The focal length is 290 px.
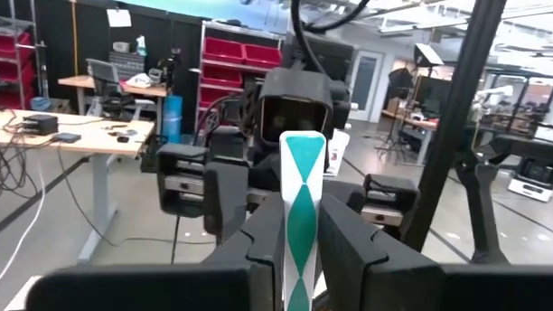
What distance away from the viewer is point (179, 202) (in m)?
0.228

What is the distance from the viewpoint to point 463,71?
18.92 inches

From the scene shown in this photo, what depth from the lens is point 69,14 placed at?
3.896 m

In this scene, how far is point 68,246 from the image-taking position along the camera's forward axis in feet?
6.441

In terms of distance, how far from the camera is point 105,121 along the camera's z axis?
6.892 ft

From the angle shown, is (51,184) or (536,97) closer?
(51,184)

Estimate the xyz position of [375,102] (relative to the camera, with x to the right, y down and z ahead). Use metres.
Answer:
(1.884, -1.007, 5.585)

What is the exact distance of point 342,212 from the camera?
86mm

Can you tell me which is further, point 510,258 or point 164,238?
point 510,258

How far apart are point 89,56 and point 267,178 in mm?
4884

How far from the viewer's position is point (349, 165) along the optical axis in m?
4.381

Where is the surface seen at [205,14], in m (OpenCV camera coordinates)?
(-1.107, -2.207, 4.552)

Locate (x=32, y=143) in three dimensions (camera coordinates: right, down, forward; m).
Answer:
(-1.295, -0.065, 1.530)

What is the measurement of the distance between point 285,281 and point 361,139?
5736 millimetres

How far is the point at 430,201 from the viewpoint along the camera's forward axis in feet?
1.786

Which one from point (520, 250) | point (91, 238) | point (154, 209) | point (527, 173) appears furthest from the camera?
point (527, 173)

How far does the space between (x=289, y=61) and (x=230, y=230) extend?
0.151m

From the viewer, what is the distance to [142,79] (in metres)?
3.709

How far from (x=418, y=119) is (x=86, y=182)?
4983mm

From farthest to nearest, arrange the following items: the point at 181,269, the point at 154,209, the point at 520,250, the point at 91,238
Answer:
1. the point at 520,250
2. the point at 154,209
3. the point at 91,238
4. the point at 181,269

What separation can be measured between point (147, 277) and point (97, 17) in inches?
198.93

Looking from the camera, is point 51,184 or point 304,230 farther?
point 51,184

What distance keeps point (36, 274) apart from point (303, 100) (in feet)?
7.283
